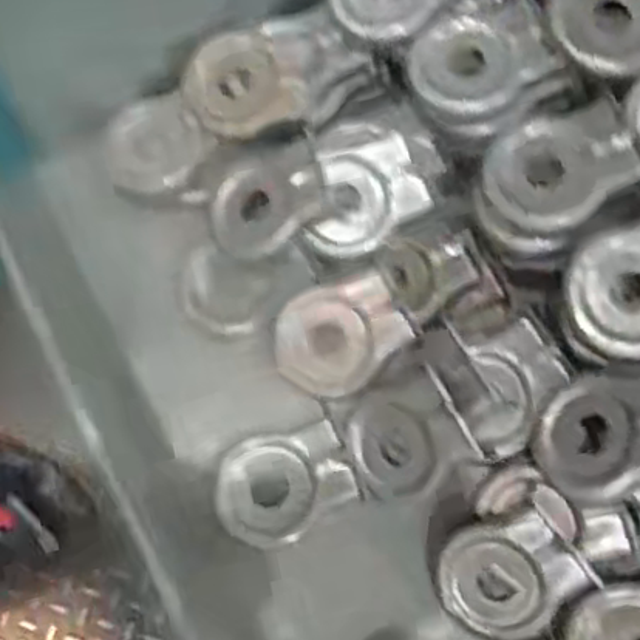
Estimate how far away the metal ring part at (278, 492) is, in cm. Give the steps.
Opposite edges: (215, 512), (345, 458)
True span: about 11.8 cm
Span in the image = sqrt((345 - 215)^2 + (512 - 458)^2) = 141 px
Focal length: about 960 px
Distance = focal length * true span / span in the image = 960 * 11.8 / 141 = 80.3 cm
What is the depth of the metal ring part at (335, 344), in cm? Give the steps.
Opposite edges: (280, 373), (392, 299)
True span: about 11.6 cm
Span in the image = sqrt((392 - 280)^2 + (373 - 299)^2) = 134 px
Distance = focal length * true span / span in the image = 960 * 11.6 / 134 = 83.1 cm
